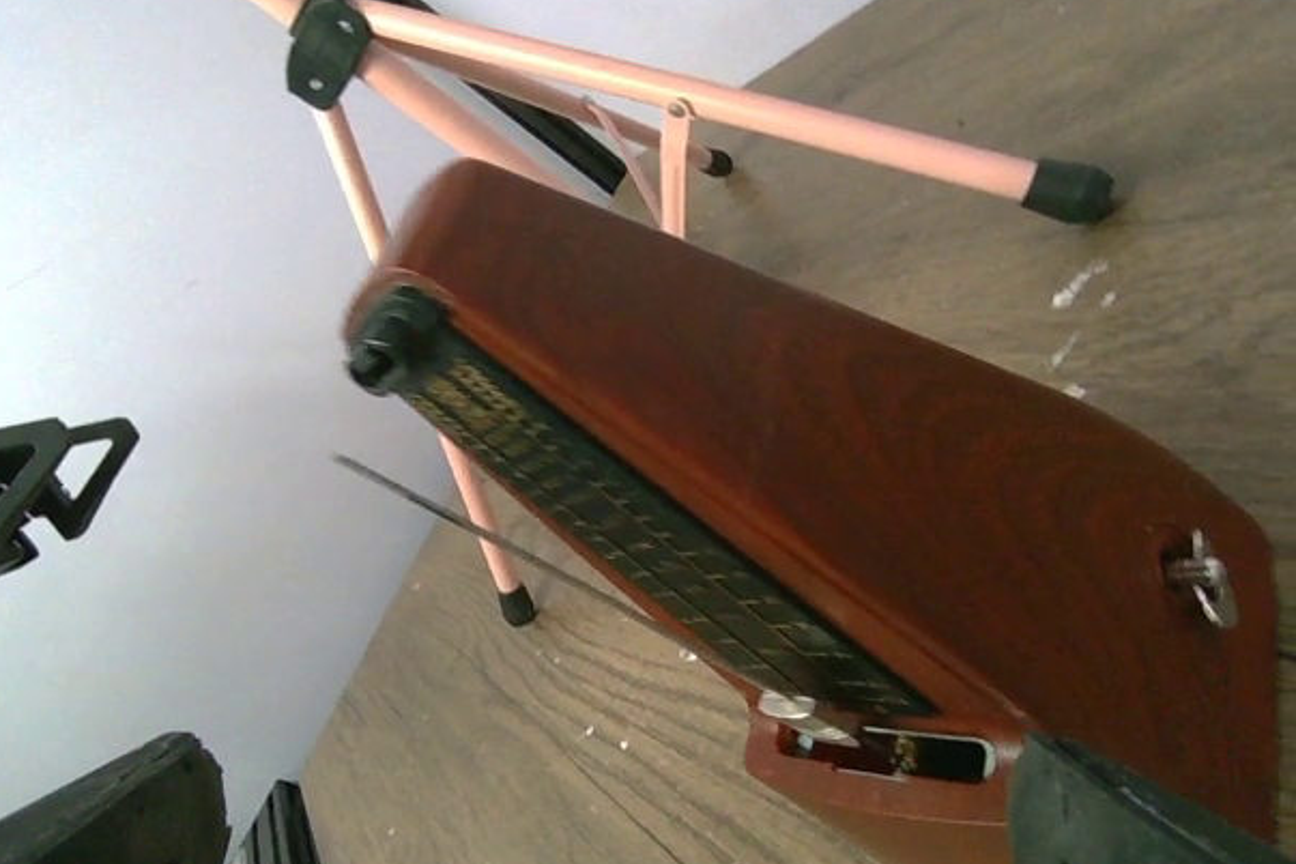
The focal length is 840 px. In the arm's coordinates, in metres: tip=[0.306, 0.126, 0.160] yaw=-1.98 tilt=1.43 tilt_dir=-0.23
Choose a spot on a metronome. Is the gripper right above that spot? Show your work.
Metronome: at (824, 441)
Spot straight below the gripper: below the image
Offset right in the image ≈ 0.025 m
Offset up in the image ≈ 0.062 m
Image right, in the arm's axes = (cos(yaw), sin(yaw)) = (cos(-1.98), sin(-1.98)) = (-0.398, -0.917)
Image up, in the arm's axes = (-sin(yaw), cos(yaw)) = (0.917, -0.398)
Move = offset right × image right + offset up × image up = 0.025 × (-0.398, -0.917) + 0.062 × (0.917, -0.398) = (0.047, -0.048) m
Goal = tip + move = (0.306, 0.126) + (0.047, -0.048) = (0.353, 0.078) m
Distance to move = √(0.047² + (-0.048)²) = 0.067 m
Lined up (within 0.02 m)? 0.067 ≥ 0.02, so no
